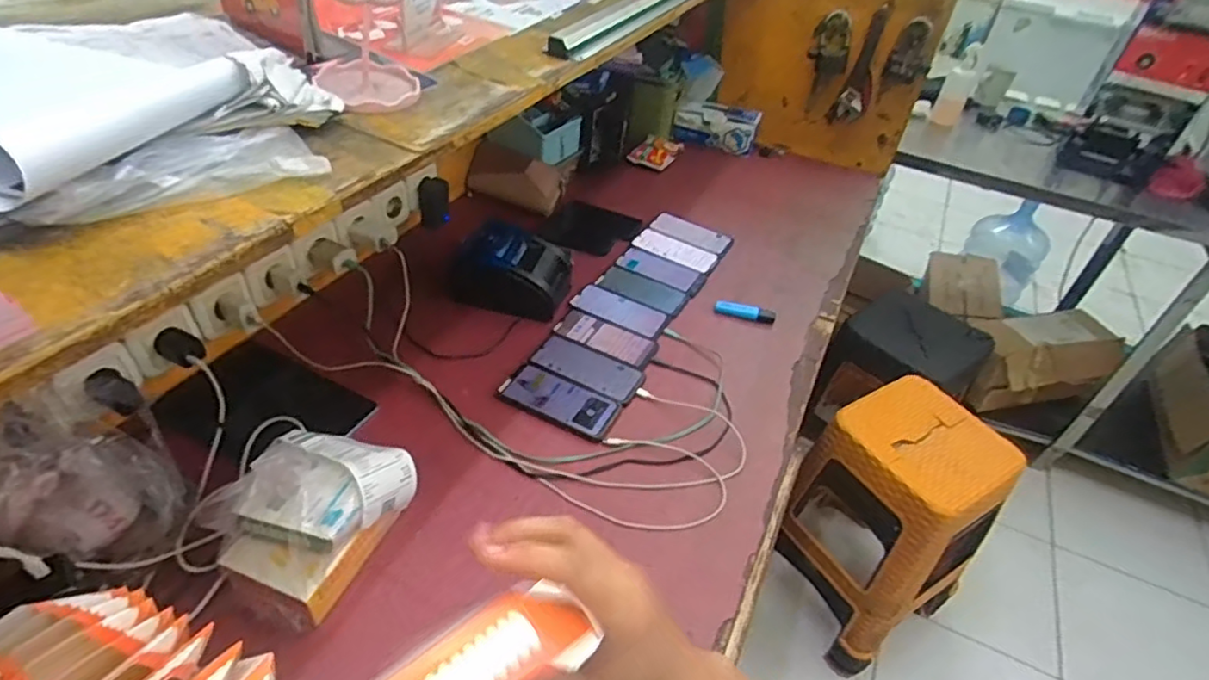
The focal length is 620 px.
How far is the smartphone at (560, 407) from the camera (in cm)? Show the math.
Edges: (507, 379), (612, 424)
Physical size across the view ≈ 16.5 cm
Size in pixels = sqrt((612 - 507)^2 + (424 - 379)^2) = 114 px
Distance from the camera = focal length * physical size / size in pixels = 620 * 16.5 / 114 = 89.7 cm
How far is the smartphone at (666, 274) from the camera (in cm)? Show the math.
Edges: (622, 255), (701, 286)
Physical size across the view ≈ 16.1 cm
Size in pixels = sqrt((701 - 622)^2 + (286 - 255)^2) = 85 px
Distance from the camera = focal length * physical size / size in pixels = 620 * 16.1 / 85 = 117.4 cm
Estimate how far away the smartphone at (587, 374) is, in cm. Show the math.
Edges: (540, 346), (637, 390)
Physical size across the view ≈ 16.3 cm
Size in pixels = sqrt((637 - 540)^2 + (390 - 346)^2) = 107 px
Distance from the camera = focal length * physical size / size in pixels = 620 * 16.3 / 107 = 94.4 cm
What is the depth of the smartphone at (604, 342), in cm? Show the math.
Edges: (558, 321), (652, 358)
Physical size across the view ≈ 16.3 cm
Size in pixels = sqrt((652 - 558)^2 + (358 - 321)^2) = 101 px
Distance from the camera = focal length * physical size / size in pixels = 620 * 16.3 / 101 = 100.1 cm
